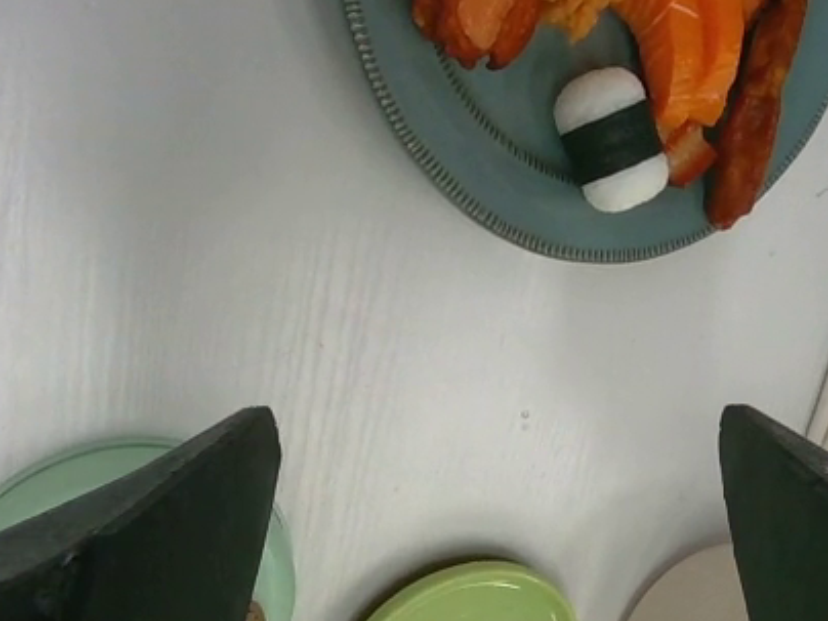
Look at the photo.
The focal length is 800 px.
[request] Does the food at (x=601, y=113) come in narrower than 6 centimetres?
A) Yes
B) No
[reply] A
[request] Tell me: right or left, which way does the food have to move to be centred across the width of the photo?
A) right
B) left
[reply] B
